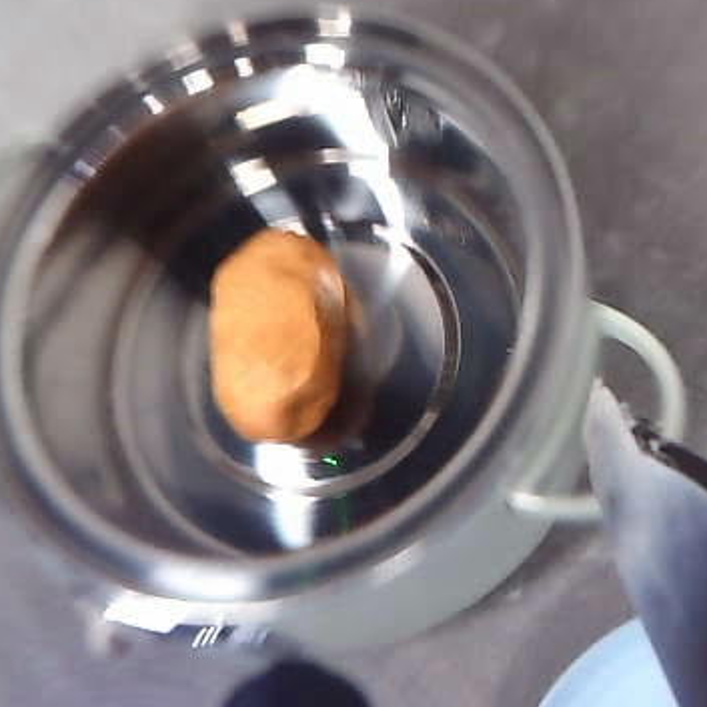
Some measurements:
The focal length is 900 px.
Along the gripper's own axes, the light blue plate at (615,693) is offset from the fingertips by 127 mm right, 208 mm down and 146 mm forward.
